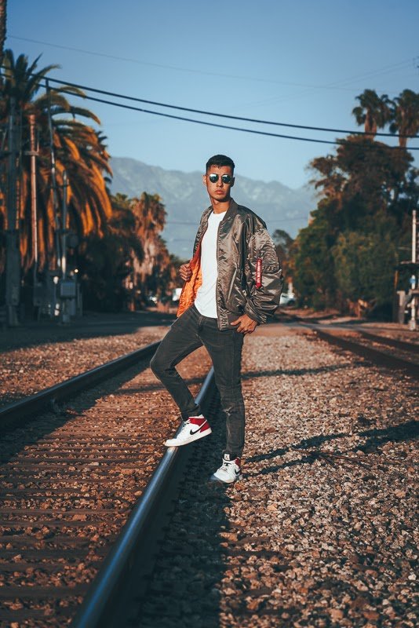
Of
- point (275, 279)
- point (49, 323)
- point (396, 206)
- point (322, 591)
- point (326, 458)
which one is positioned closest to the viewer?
point (322, 591)

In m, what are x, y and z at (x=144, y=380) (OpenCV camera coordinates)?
(-1.00, 1.02, 12.05)

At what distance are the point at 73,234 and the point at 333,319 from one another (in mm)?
22367

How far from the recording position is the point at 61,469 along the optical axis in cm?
575

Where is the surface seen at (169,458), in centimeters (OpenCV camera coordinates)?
(-28, 102, 552)

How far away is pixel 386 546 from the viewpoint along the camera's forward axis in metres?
4.13

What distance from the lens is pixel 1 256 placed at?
3550cm

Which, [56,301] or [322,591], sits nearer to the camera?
[322,591]

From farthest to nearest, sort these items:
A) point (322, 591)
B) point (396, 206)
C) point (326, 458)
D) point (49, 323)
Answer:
1. point (396, 206)
2. point (49, 323)
3. point (326, 458)
4. point (322, 591)

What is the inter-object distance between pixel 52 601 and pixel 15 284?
2411 centimetres

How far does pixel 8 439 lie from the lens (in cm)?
682

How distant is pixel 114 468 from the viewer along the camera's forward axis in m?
5.80

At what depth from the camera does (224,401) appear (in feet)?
17.1

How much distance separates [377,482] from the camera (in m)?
5.55

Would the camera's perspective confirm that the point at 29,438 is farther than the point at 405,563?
Yes

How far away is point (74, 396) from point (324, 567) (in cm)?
651

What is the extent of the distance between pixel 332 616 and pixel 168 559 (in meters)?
0.92

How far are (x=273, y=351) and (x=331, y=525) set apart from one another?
14.4 m

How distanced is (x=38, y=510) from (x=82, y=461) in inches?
55.8

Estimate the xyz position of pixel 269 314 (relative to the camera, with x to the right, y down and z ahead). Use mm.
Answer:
(377, 2, 4902)

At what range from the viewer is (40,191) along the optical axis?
3459 centimetres

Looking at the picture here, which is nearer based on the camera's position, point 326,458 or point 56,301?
point 326,458

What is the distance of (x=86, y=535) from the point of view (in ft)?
13.7
